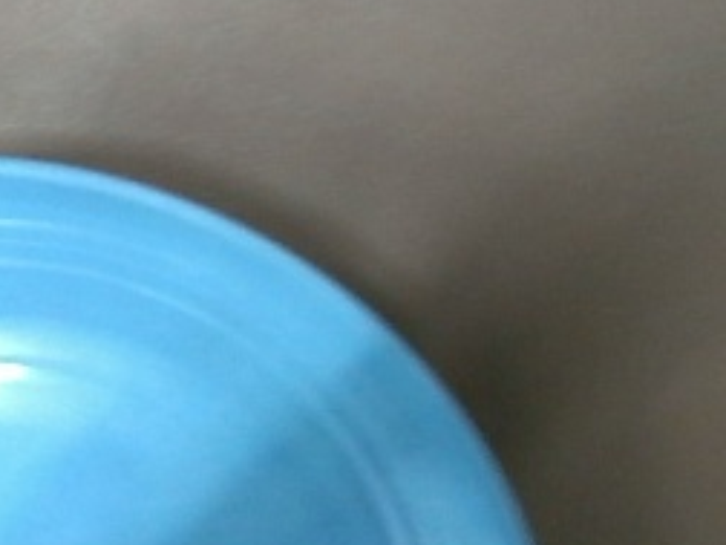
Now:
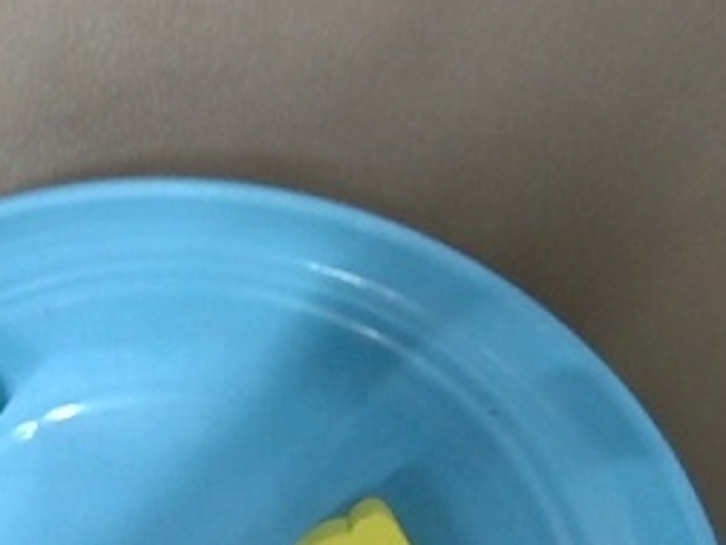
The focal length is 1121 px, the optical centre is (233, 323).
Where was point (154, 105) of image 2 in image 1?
[24, 83]
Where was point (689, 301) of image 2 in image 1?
[550, 315]
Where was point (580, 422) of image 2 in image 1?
[420, 428]
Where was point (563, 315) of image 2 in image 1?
[422, 321]
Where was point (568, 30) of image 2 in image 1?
[441, 35]
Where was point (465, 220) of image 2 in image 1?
[328, 219]
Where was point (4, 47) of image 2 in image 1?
out of view
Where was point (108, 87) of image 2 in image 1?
out of view
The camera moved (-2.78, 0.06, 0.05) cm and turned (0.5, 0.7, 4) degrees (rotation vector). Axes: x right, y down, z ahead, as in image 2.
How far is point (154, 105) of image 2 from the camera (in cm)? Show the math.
In image 1: (24, 83)
Lens distortion: small
Corrected for the turn = (24, 83) rotated by (-0.5, -0.7, -4) degrees = (-6, 108)
Disparity in x = -6 - 154 = -160 px
Pixels from centre = -6 - 233 = -239 px
Depth = (focal length × move right - pixels from centre × move ahead) / disparity = (1121 × (-2.78) - (-239) × 0.05) / (-160) = (-3116.38 - (-11.95)) / (-160) = -3104.43 / (-160) = 19.4 cm
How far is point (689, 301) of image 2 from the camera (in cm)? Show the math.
In image 1: (550, 315)
Lens distortion: small
Corrected for the turn = (550, 315) rotated by (-0.5, -0.7, -4) degrees = (534, 303)
Disparity in x = 534 - 689 = -155 px
Pixels from centre = 534 - 233 = 301 px
Depth = (focal length × move right - pixels from centre × move ahead) / disparity = (1121 × (-2.78) - 301 × 0.05) / (-155) = (-3116.38 - 15.05) / (-155) = -3131.43 / (-155) = 20.2 cm
